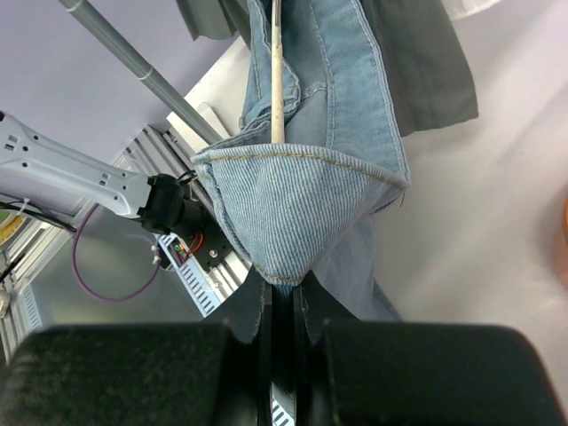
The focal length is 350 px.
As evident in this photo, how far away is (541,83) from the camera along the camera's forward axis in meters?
0.47

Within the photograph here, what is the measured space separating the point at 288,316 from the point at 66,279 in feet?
2.76

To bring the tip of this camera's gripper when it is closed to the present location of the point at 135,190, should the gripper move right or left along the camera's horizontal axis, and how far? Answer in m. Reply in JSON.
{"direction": "left", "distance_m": 0.216}

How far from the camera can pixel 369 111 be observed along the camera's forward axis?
0.21 m

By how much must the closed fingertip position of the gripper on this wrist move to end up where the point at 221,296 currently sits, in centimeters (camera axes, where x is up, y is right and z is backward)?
(-11.4, -10.9, -43.1)

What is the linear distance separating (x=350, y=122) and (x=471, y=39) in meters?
0.46

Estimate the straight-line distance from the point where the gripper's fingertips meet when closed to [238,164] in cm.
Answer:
5.5

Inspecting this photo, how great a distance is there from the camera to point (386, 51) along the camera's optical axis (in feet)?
1.12

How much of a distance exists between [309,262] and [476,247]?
414 mm

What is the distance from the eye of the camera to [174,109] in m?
0.47

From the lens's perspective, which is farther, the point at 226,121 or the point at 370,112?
the point at 226,121

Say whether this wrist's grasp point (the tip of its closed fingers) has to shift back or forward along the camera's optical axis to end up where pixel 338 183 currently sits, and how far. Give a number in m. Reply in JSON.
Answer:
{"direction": "back", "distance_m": 0.044}

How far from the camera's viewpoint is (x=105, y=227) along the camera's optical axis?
0.77 m

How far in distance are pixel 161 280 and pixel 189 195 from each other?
0.550 feet

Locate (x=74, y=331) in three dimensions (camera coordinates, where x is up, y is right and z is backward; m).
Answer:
(-0.011, -0.021, -0.034)

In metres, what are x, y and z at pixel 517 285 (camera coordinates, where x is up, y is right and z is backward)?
(-0.083, 0.277, -0.414)

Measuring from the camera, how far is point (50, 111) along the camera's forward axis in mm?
668

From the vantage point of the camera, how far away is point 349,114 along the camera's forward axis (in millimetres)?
212

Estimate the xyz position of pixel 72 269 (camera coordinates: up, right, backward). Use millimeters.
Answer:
(-118, -483, -773)

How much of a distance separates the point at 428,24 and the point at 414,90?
0.227ft

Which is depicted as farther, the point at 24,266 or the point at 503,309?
the point at 24,266

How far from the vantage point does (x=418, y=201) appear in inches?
19.45

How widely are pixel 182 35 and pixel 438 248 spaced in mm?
653

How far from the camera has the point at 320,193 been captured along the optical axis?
0.10 m

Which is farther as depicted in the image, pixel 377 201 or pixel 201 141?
pixel 201 141

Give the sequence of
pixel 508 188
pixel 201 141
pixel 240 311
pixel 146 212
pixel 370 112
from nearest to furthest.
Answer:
pixel 240 311
pixel 370 112
pixel 508 188
pixel 146 212
pixel 201 141

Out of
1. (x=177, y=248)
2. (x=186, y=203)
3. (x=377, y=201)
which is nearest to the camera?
(x=377, y=201)
